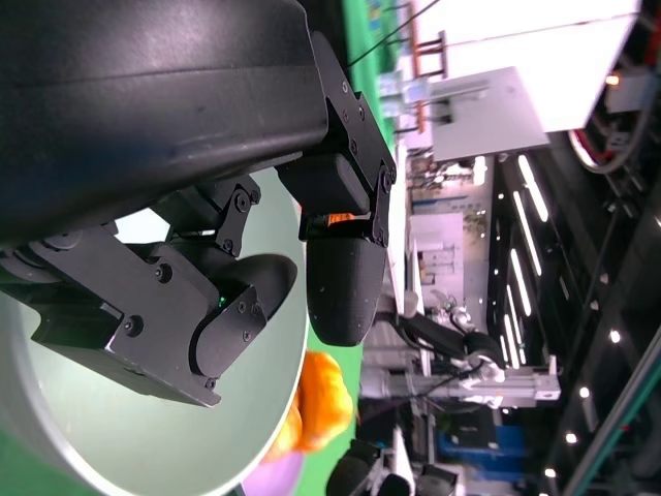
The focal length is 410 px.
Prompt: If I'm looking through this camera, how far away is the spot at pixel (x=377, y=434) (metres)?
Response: Roughly 3.145 m.

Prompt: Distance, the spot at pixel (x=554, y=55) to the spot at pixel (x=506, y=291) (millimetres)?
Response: Looks like 4852 mm.

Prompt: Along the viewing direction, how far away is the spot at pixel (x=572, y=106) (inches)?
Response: 81.5 in from the camera.

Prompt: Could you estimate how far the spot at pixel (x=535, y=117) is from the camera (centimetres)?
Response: Depth: 133.6 cm.

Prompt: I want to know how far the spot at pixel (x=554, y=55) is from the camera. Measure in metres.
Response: 1.837 m, roughly.

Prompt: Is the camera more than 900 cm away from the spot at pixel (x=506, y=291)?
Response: No.

